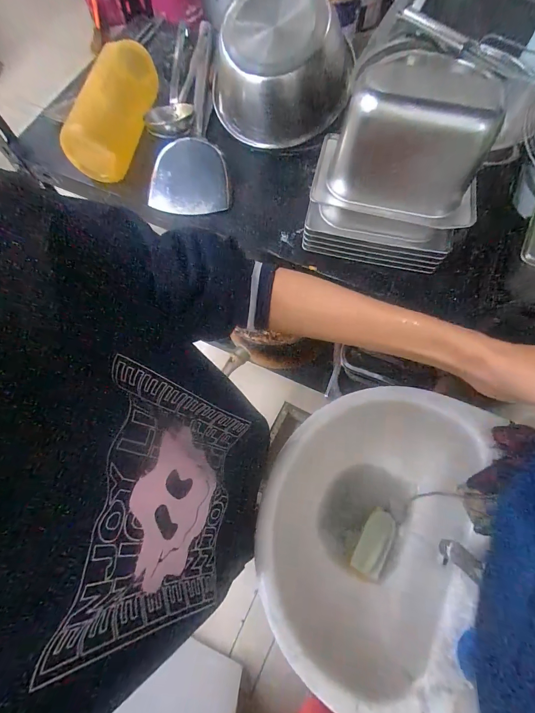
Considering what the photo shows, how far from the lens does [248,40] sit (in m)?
0.441

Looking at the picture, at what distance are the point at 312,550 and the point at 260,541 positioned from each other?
111 mm

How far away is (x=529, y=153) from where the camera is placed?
15.43 inches

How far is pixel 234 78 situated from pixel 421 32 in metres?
0.275

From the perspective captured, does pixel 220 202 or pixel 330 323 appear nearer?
pixel 330 323

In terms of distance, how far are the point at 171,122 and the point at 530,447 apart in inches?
28.43

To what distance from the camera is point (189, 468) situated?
345 mm

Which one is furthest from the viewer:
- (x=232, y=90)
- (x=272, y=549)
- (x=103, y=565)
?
(x=272, y=549)

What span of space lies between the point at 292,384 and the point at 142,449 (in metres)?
1.132

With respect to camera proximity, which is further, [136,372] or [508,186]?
[508,186]

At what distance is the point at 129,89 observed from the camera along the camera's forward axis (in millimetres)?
517

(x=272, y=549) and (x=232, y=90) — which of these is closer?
(x=232, y=90)

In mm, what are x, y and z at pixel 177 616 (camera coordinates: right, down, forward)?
(-91, 265, 333)

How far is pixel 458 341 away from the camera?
24.4cm

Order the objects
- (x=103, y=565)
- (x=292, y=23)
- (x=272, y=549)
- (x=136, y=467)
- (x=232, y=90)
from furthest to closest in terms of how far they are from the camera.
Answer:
(x=272, y=549), (x=232, y=90), (x=292, y=23), (x=136, y=467), (x=103, y=565)

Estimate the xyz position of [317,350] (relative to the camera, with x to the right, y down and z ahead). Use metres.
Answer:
(0.131, -0.015, 0.850)

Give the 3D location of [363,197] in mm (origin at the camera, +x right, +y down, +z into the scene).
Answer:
(111, -183, 378)

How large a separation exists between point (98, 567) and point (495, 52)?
735mm

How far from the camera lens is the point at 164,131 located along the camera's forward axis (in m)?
0.480

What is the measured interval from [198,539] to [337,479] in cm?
38.0

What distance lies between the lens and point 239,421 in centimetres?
45.4

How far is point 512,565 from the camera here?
1.556ft

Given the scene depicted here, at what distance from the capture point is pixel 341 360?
845mm
